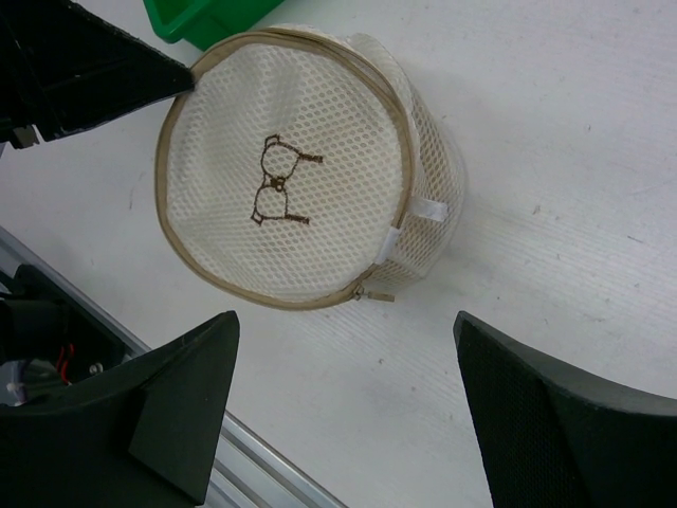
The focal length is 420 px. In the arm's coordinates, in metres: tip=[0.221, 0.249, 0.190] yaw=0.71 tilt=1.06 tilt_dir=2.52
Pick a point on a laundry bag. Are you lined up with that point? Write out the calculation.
Laundry bag: pixel (309, 175)
Spot straight below the gripper: (440, 313)
Offset right in the image ≈ -0.056 m
Offset up in the image ≈ 0.082 m
Image right, in the arm's axes = (cos(yaw), sin(yaw)) = (cos(0.71), sin(0.71)) = (0.758, 0.652)
Image up, in the arm's axes = (-sin(yaw), cos(yaw)) = (-0.652, 0.758)
Move = offset right × image right + offset up × image up = -0.056 × (0.758, 0.652) + 0.082 × (-0.652, 0.758) = (-0.096, 0.026) m
Goal = tip + move = (0.221, 0.249) + (-0.096, 0.026) = (0.125, 0.275) m
Length of the move = √((-0.096)² + 0.026²) = 0.099 m
Lined up (within 0.02 m)? 0.099 ≥ 0.02, so no
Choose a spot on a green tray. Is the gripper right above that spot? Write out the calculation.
Green tray: pixel (201, 21)
Spot straight below the gripper: (440, 313)
Offset right in the image ≈ -0.192 m
Offset up in the image ≈ 0.259 m
Image right, in the arm's axes = (cos(yaw), sin(yaw)) = (cos(0.71), sin(0.71)) = (0.758, 0.652)
Image up, in the arm's axes = (-sin(yaw), cos(yaw)) = (-0.652, 0.758)
Move = offset right × image right + offset up × image up = -0.192 × (0.758, 0.652) + 0.259 × (-0.652, 0.758) = (-0.314, 0.071) m
Goal = tip + move = (0.221, 0.249) + (-0.314, 0.071) = (-0.093, 0.320) m
Length of the move = √((-0.314)² + 0.071²) = 0.322 m
Lined up (within 0.02 m)? 0.322 ≥ 0.02, so no
